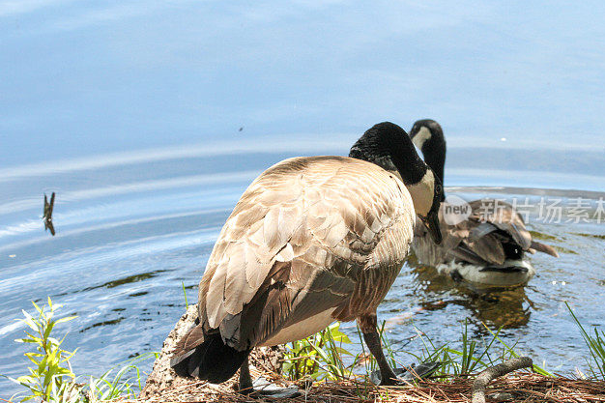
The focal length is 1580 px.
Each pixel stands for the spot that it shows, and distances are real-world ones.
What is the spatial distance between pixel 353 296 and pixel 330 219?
457 mm

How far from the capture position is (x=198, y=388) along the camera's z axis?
8.32 m

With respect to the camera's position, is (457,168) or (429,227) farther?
(457,168)

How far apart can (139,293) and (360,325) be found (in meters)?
5.91

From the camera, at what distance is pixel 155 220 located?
16.8 metres

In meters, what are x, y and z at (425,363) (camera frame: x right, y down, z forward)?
(0.72, 0.94, 9.19)

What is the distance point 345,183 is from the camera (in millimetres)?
8140

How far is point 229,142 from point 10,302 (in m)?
5.28

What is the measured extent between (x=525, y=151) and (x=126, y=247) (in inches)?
215

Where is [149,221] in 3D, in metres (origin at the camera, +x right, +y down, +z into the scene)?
(-1.62, 0.22, 16.72)

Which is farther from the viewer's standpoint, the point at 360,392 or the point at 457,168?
the point at 457,168

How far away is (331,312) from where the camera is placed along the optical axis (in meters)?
7.63

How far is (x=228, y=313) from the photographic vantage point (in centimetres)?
659

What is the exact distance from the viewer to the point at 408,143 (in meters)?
11.3

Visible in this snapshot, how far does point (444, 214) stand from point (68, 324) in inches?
210

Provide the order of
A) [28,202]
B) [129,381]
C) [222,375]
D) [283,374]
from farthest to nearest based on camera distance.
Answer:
1. [28,202]
2. [129,381]
3. [283,374]
4. [222,375]

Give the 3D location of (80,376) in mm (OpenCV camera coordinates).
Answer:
(-1598, 1260, 11346)

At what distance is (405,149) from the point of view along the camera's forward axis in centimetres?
1125

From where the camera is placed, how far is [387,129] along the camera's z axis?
1094 centimetres

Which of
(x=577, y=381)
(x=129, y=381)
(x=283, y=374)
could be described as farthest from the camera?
(x=129, y=381)

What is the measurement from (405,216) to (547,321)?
5.45 metres

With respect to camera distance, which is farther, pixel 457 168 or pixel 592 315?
pixel 457 168

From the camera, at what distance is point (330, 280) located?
7225mm
